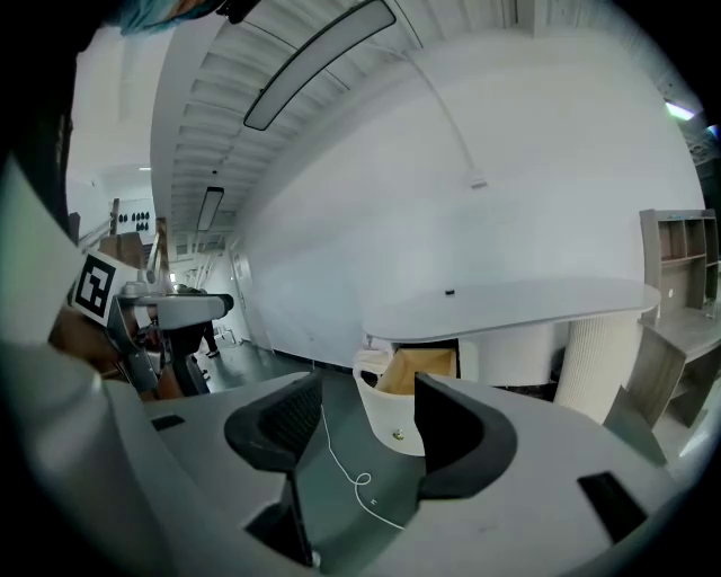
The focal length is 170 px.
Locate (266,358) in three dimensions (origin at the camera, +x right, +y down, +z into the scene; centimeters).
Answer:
(-157.7, 116.2, 244.6)

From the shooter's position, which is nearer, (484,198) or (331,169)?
(484,198)

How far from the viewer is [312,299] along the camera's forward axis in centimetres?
165.6

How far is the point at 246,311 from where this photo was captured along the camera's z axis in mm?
3052

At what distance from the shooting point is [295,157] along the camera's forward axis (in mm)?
1486

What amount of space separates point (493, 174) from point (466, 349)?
0.900 meters

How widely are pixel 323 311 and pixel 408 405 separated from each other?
1.359 m

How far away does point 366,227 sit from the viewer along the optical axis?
1.169m

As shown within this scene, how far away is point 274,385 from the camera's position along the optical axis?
0.270 feet

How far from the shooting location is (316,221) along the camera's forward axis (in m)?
1.446

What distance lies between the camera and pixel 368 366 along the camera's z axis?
3.369ft

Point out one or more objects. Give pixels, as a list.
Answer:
- drawer [394, 441]

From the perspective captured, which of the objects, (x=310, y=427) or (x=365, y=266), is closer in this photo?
(x=310, y=427)

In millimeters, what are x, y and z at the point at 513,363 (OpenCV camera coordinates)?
(874, 439, 748)

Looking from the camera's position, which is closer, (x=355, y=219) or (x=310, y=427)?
(x=310, y=427)

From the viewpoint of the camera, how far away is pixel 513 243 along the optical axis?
0.695 meters

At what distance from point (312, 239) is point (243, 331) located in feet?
11.327

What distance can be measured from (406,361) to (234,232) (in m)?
3.745
